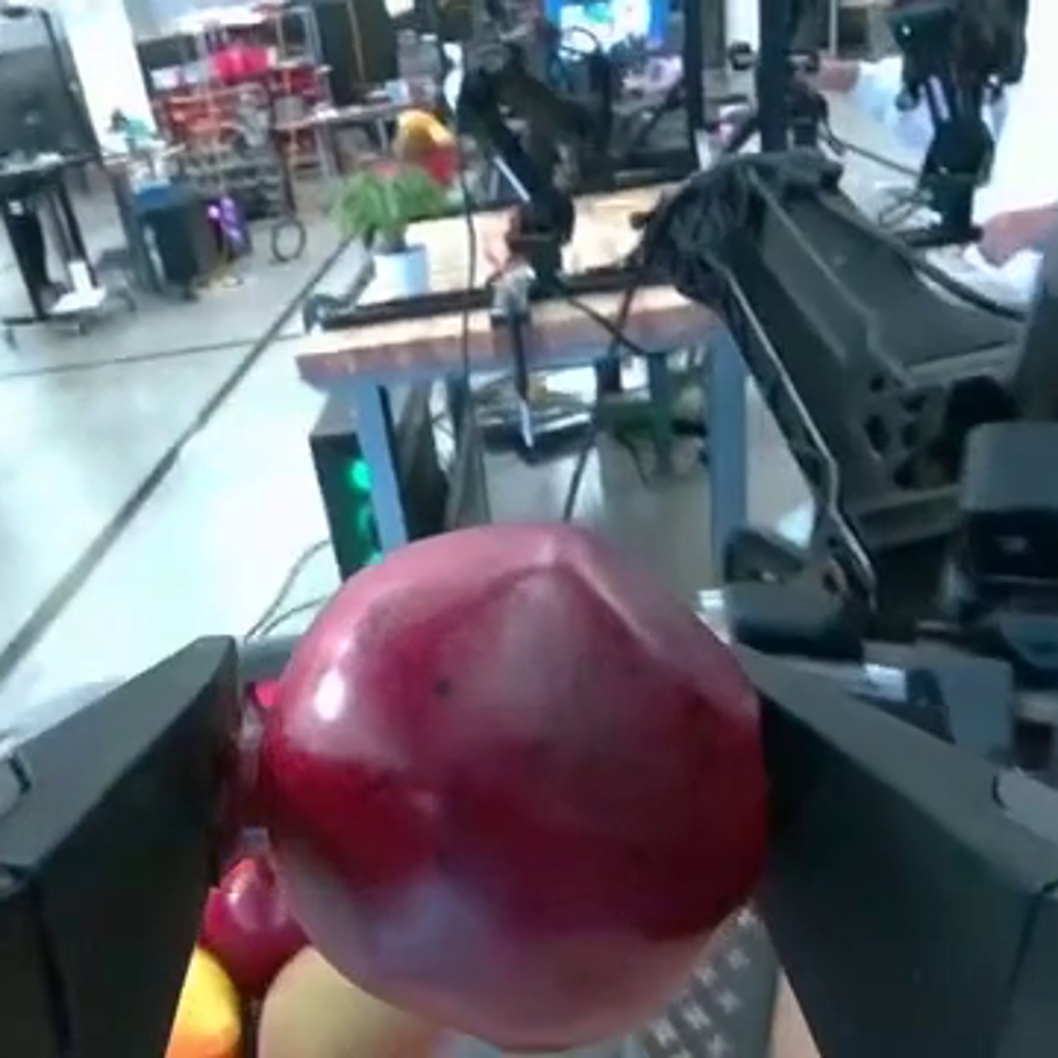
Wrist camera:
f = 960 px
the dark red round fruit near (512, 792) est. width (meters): 0.042
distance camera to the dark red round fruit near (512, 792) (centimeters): 7.2
